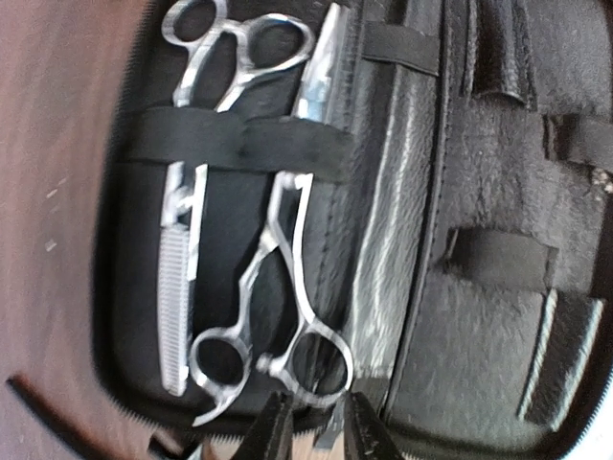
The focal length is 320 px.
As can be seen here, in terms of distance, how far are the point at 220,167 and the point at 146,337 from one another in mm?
67

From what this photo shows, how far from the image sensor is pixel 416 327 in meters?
0.110

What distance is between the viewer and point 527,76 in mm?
93

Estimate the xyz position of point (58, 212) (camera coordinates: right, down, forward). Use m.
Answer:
(-0.106, -0.012, 0.105)

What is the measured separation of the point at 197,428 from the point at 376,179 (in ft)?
0.382

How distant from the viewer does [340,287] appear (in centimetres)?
11.1

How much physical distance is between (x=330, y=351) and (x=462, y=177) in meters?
0.078

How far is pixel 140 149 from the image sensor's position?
3.70 inches

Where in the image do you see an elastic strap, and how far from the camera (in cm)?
(240,144), 10.1 cm

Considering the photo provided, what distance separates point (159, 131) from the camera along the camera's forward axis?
0.093 m

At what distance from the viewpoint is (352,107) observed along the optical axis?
10.6cm

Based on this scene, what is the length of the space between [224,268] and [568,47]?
6.34 inches

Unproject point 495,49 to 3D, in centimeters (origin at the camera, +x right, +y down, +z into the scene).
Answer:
(6.9, -7.3, 9.5)

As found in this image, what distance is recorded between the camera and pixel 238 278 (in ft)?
0.349

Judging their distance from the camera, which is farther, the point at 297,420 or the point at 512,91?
the point at 297,420

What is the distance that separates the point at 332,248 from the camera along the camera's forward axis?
11.0 cm
